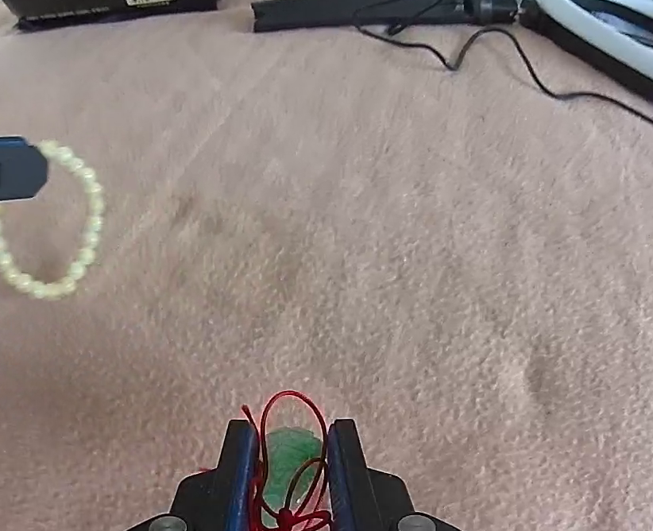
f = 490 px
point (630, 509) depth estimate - 132 millimeters
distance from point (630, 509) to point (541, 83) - 260 millimeters
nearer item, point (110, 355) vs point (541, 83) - Point (110, 355)
